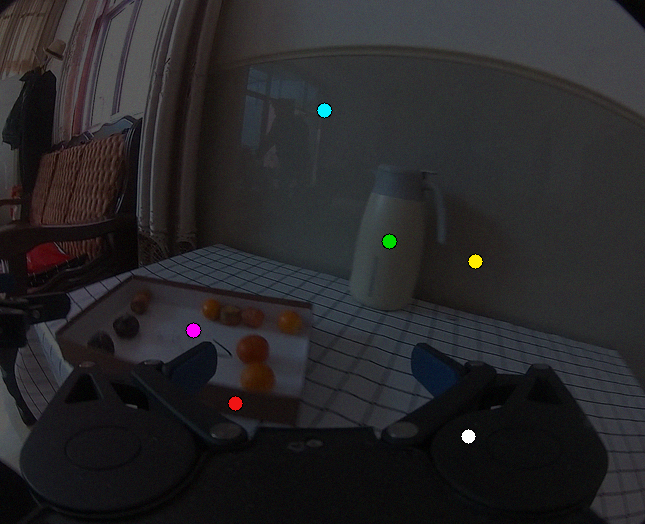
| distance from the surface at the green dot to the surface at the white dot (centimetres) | 50.3 |
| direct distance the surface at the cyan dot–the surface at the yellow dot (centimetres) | 49.5 |
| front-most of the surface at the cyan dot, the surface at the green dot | surface at the green dot |
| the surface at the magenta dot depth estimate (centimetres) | 43.0 |
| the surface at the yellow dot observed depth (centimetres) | 59.2 |
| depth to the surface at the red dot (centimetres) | 28.5 |
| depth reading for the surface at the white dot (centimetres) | 5.1 |
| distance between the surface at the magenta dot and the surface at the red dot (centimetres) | 18.4 |
